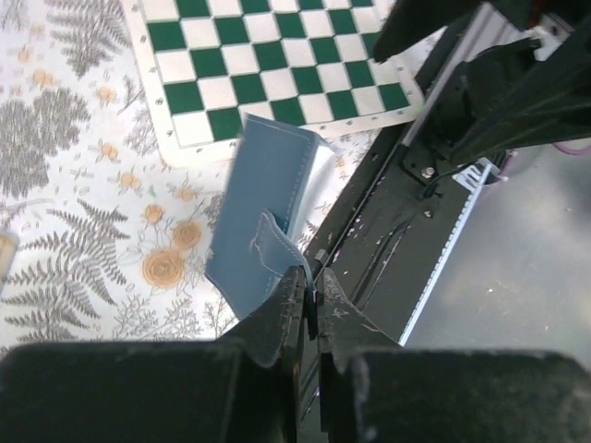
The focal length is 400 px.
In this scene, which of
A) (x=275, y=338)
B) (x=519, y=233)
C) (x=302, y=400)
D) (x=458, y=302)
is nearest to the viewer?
(x=275, y=338)

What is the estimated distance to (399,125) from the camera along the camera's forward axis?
51.8 cm

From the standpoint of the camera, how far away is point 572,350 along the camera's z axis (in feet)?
1.733

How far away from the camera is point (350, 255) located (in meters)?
0.465

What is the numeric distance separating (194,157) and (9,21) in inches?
8.70

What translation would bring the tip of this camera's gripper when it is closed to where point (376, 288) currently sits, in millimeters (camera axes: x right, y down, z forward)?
(90, 58, 313)

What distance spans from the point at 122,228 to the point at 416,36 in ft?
1.050

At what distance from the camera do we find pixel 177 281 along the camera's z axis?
16.14 inches

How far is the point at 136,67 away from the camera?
1.430 feet

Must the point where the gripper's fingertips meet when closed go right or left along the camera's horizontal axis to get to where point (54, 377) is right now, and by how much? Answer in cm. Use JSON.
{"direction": "left", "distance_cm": 2.5}

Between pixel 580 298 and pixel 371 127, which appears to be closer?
pixel 371 127

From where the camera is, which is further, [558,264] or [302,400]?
[558,264]

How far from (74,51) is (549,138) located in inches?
17.52

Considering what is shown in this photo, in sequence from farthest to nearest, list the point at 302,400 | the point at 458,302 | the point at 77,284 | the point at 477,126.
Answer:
the point at 458,302 → the point at 302,400 → the point at 77,284 → the point at 477,126

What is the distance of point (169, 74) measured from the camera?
0.443 metres

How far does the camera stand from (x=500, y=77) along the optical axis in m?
0.394

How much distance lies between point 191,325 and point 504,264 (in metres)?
0.407

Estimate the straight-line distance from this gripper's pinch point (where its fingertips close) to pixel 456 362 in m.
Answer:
0.117

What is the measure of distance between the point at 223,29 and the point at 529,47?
33.4 cm

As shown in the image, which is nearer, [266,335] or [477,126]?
[266,335]

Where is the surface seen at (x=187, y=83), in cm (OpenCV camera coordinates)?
(-11.9, -15.3, 44.7)

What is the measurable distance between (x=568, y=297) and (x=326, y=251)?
14.52 inches

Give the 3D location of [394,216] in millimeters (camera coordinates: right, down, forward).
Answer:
(124, -6, 488)

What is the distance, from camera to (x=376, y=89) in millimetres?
512

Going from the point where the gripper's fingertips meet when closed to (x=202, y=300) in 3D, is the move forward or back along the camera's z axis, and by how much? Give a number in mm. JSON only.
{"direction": "forward", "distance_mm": 264}

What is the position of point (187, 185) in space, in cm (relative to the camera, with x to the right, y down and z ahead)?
(-11.4, -3.8, 42.9)

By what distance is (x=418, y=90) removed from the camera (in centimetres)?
52.4
